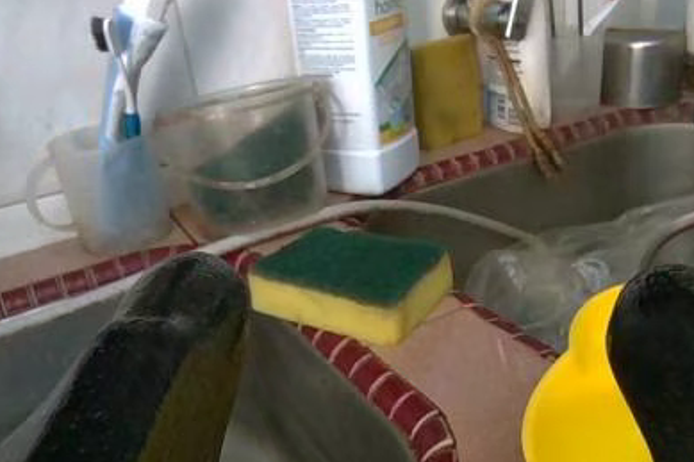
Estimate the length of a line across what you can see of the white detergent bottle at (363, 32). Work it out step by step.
Actual span ≈ 8.5 cm
Opposite edges: (292, 37), (408, 30)
Span in pixels = √((408 − 292)² + (37 − 30)²) = 116 px
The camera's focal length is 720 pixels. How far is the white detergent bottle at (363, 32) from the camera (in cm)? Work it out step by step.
Distance = focal length × actual span / span in pixels = 720 × 8.5 / 116 = 52.8 cm
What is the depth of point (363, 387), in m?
0.346
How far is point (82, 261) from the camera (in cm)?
49.5
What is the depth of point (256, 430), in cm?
49.9
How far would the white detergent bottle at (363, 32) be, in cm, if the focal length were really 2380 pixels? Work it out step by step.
Distance = focal length × actual span / span in pixels = 2380 × 8.5 / 116 = 174.4 cm
